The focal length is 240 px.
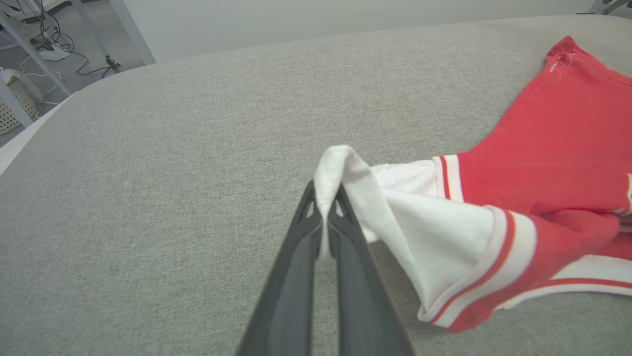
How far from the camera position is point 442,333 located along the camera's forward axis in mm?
125

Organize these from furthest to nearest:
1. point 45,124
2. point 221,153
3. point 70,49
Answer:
point 70,49 → point 45,124 → point 221,153

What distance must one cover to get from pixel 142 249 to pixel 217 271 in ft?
0.190

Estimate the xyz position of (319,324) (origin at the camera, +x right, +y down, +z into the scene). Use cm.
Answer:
(0.2, 8.4, 13.1)

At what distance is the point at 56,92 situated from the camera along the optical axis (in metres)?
1.020

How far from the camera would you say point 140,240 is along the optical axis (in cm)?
16.5

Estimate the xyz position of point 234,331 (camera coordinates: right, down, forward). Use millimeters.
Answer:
(-45, 89, 131)

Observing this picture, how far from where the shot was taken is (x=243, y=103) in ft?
0.818

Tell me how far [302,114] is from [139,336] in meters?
0.199

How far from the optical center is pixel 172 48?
0.555 m

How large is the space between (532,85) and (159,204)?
353 mm

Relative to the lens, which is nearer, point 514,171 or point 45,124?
point 514,171

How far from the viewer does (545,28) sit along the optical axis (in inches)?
13.24

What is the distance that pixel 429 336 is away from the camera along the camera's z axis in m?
0.125

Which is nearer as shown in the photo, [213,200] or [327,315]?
[327,315]

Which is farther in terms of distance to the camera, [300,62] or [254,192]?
[300,62]

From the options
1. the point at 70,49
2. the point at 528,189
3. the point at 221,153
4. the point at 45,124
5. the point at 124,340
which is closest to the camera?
the point at 124,340

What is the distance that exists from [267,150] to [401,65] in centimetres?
18.9

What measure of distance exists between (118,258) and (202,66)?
0.824 ft

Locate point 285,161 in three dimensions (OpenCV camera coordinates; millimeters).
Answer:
(-24, -8, 197)

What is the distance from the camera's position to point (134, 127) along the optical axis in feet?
0.798

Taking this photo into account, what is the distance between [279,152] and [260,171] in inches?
0.97

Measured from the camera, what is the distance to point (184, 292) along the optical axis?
0.144m
